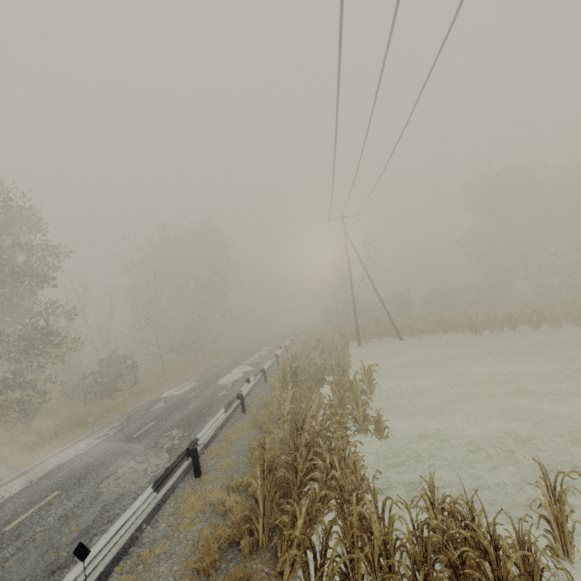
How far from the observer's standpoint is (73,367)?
74.0 feet

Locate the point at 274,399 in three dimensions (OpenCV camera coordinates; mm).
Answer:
(-590, 4060, 10781)

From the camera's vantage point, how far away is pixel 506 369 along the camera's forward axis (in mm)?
14789

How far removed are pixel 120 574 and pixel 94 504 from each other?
2.97 metres

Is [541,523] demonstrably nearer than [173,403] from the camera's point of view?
Yes

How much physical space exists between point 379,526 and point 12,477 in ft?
44.6

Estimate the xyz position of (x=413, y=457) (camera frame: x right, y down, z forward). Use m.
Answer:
(3.73, 5.08, 8.80)

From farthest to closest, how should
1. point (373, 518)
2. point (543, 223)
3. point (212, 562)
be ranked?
point (543, 223), point (212, 562), point (373, 518)

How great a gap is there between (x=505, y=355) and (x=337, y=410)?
1341 centimetres

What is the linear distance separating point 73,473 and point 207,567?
7.56m

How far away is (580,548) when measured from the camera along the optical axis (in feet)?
16.9

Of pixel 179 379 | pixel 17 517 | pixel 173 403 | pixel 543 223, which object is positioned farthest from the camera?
pixel 543 223

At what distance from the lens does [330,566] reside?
4.09 meters

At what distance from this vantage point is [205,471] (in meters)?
9.02

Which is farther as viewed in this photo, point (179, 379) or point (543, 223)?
point (543, 223)

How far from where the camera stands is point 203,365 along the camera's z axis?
31.0m

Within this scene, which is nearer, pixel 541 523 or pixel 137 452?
pixel 541 523

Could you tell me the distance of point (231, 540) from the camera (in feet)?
19.3

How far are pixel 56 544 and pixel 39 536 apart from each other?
785 mm

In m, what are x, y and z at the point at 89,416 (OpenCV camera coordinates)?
(-12.04, 7.53, 17.39)

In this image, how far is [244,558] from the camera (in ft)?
18.2

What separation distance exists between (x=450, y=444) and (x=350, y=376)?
965 centimetres
